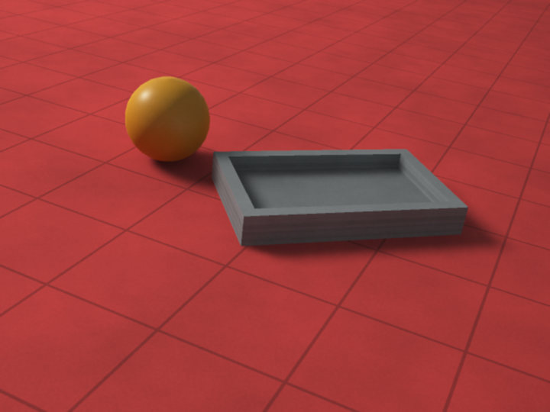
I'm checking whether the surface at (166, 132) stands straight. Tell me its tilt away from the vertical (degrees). 3
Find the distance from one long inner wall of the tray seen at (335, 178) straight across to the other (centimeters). 5
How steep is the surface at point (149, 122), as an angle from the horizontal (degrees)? 76
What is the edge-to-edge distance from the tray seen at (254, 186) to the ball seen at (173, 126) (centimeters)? 1
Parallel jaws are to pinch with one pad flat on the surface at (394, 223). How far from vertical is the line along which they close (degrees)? 90
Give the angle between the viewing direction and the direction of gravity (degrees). 62
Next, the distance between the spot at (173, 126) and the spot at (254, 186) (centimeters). 5
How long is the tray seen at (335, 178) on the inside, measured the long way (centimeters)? 9
